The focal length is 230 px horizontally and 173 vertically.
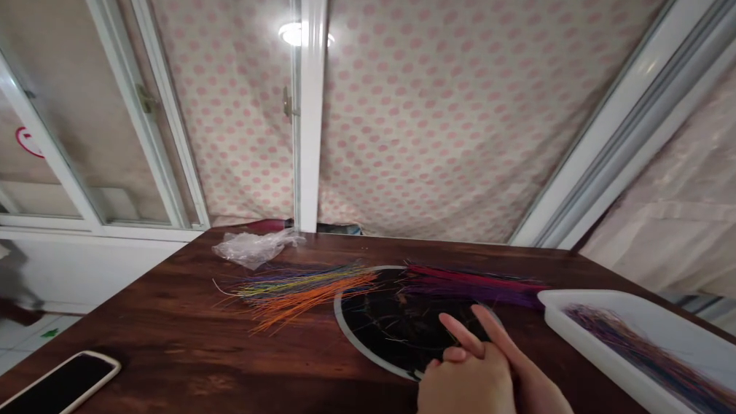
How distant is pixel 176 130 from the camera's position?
0.60m

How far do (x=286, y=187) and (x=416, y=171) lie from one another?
0.41 m

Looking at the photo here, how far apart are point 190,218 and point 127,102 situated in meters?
0.47

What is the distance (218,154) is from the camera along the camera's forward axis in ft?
2.06

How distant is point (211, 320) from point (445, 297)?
0.45 m

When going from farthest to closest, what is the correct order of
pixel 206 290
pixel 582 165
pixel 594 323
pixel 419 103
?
1. pixel 582 165
2. pixel 419 103
3. pixel 594 323
4. pixel 206 290

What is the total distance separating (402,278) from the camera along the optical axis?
54.0 cm

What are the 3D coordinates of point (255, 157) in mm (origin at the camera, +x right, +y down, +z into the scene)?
(-340, -201, 655)

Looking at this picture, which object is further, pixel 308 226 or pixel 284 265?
pixel 308 226

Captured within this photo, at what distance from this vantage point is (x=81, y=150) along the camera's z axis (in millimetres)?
613

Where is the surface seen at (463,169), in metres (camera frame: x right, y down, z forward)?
(0.284, -0.152, 0.784)

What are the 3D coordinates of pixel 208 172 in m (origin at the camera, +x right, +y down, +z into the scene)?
(-0.515, -0.151, 0.671)

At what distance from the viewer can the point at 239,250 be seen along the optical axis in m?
0.51

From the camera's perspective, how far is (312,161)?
630 millimetres

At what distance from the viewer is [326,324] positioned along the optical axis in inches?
15.02

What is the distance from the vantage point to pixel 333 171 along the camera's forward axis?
752mm

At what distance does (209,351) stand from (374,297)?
30.9cm

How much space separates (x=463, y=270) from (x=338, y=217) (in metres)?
0.43

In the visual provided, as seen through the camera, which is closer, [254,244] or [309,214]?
[254,244]

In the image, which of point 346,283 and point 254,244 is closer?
point 346,283

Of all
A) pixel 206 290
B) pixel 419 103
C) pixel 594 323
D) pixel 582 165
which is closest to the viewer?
pixel 206 290

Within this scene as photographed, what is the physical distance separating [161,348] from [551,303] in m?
0.66

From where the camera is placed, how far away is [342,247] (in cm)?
66.4
